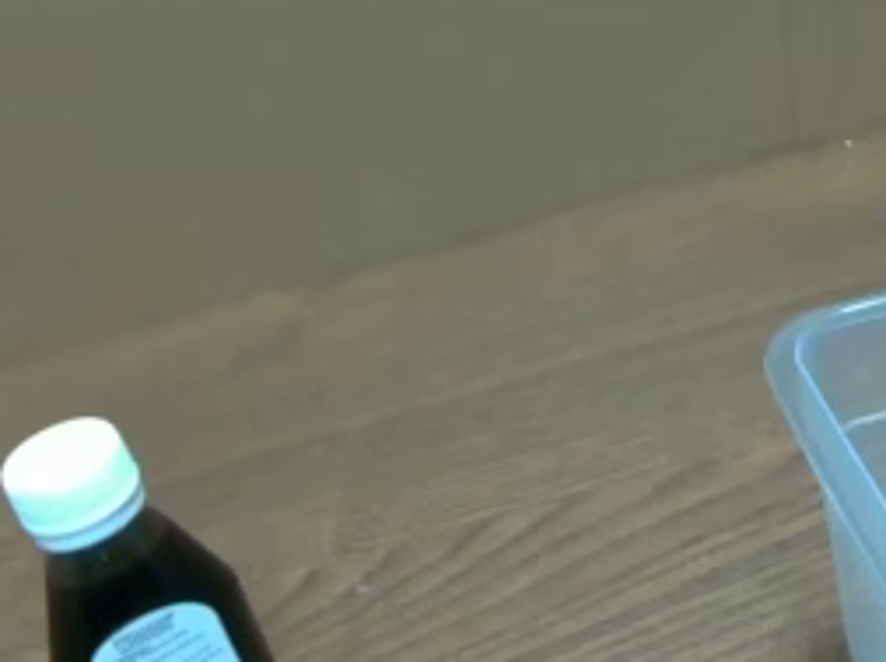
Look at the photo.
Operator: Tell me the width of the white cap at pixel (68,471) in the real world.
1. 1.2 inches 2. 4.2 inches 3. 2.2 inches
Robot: 1. 1.2 inches
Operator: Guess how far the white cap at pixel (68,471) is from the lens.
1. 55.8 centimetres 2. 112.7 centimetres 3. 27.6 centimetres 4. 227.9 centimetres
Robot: 3. 27.6 centimetres
